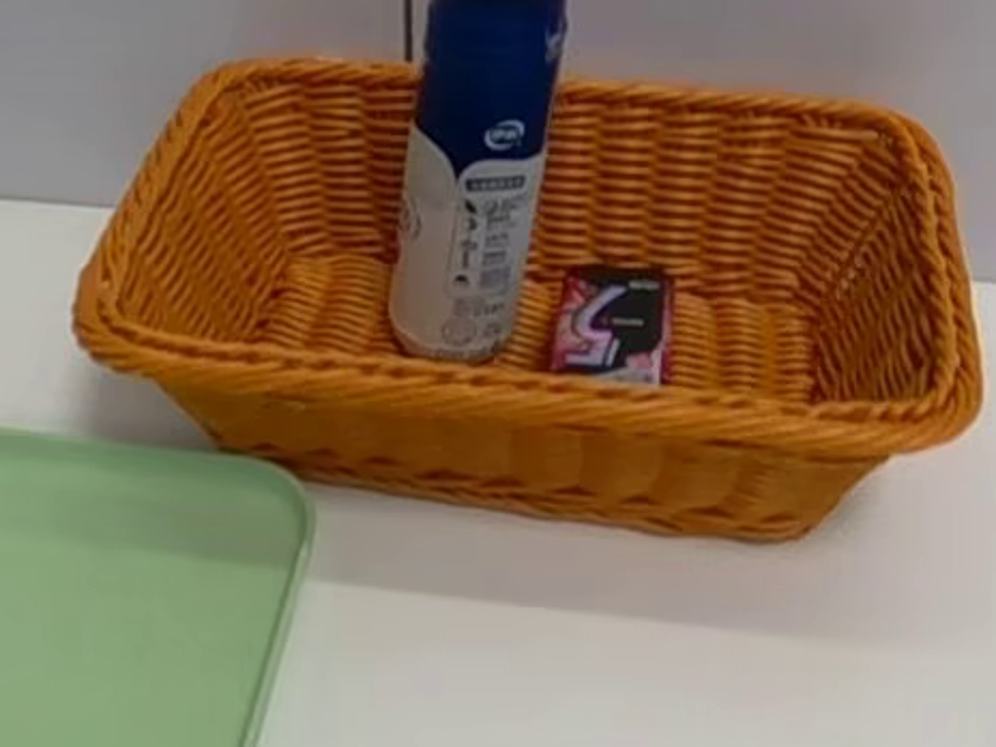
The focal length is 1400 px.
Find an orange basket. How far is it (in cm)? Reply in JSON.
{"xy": [778, 194], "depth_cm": 56.5}
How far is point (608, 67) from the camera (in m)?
0.58
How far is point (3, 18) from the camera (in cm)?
60.9
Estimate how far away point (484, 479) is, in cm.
50.1
